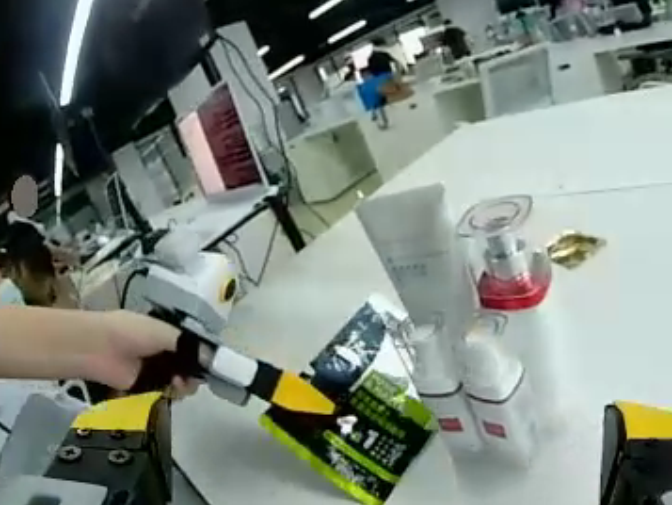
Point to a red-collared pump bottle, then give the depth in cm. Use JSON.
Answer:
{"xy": [507, 317], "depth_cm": 19.1}

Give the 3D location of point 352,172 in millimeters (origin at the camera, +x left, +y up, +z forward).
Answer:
(-171, 820, 4023)

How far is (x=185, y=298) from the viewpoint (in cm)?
30.2

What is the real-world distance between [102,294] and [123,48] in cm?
125.2

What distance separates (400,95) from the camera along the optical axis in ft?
9.659

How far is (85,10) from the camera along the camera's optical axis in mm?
2192

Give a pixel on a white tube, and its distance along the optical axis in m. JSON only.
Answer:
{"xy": [418, 249], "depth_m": 0.220}

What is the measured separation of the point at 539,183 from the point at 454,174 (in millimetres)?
255

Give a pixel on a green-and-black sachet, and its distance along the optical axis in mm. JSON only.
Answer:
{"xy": [358, 426], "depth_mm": 281}

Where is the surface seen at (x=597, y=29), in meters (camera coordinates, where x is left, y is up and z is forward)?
(-2.134, 1.821, 2.362)

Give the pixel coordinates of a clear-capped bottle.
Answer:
(430, 364)

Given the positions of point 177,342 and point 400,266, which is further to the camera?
point 177,342

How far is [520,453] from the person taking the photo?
20.6 centimetres

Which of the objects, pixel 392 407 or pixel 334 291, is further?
pixel 334 291

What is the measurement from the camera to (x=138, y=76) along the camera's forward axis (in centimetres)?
87.0

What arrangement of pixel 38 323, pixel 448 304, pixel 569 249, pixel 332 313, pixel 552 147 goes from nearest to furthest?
pixel 448 304
pixel 38 323
pixel 569 249
pixel 332 313
pixel 552 147

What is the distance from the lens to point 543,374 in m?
0.199

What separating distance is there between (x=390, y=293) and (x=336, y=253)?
225 millimetres

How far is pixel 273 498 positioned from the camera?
288mm

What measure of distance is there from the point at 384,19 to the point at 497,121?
481.7 centimetres

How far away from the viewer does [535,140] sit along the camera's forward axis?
0.769m
